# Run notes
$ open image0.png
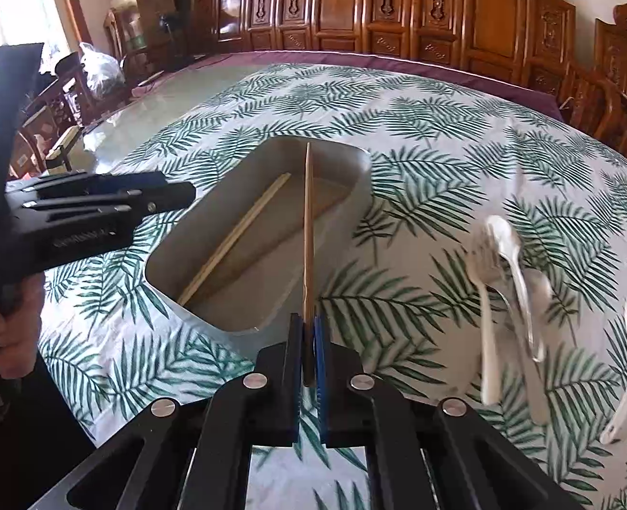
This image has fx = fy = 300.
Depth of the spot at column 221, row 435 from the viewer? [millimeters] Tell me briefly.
57 millimeters, roughly.

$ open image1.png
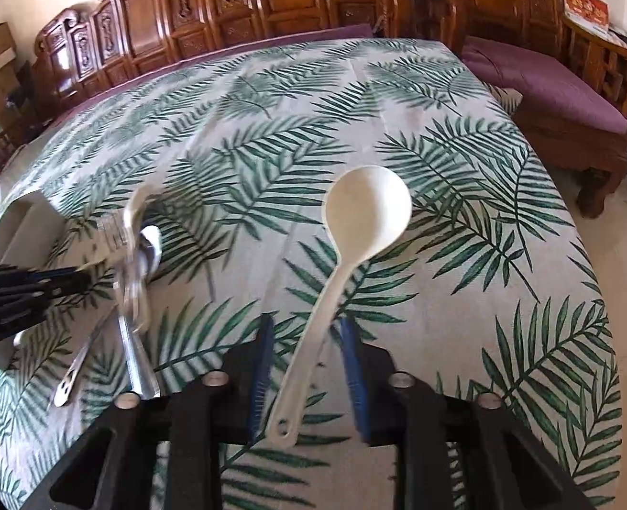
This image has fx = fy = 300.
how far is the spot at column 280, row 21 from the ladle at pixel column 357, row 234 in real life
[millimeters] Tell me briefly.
Somewhere around 1160 millimeters.

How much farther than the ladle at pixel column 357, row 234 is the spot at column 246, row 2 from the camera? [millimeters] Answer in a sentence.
The gap is 653 millimeters.

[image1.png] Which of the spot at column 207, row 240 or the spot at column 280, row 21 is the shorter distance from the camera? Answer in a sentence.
The spot at column 207, row 240 is in front.

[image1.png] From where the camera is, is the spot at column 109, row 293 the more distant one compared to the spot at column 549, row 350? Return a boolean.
true

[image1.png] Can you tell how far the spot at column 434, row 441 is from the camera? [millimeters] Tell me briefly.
Roughly 53 millimeters from the viewpoint.

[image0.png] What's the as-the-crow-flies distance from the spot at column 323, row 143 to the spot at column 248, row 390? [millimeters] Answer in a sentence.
I get 267 millimeters.

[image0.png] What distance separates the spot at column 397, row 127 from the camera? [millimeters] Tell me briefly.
396 millimeters or so.

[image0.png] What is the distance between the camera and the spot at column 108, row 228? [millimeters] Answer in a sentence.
Its depth is about 105 millimeters.

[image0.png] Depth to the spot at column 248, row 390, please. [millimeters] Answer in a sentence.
Its depth is about 74 millimeters.

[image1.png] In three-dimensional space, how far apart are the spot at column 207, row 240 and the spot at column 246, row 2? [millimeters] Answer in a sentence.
My estimate is 1192 millimeters.

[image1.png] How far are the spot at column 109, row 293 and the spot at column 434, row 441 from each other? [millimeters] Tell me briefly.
roughly 236 millimeters

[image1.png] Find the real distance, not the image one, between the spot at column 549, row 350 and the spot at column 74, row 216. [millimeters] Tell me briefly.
Best guess: 460 millimeters.

